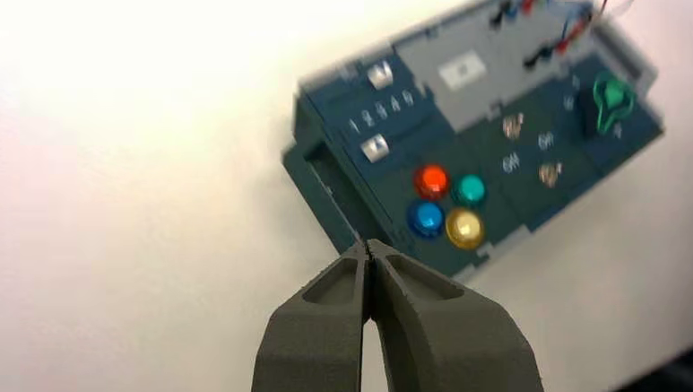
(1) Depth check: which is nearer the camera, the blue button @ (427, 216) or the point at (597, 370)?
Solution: the blue button @ (427, 216)
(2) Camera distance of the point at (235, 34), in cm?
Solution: ~45.1 cm
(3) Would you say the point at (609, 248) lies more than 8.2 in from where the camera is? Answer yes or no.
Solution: yes
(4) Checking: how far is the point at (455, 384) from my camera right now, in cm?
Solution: ~7.0 cm
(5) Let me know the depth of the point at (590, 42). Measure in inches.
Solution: ~16.3 in
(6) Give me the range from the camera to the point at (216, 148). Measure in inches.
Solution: ~16.0 in
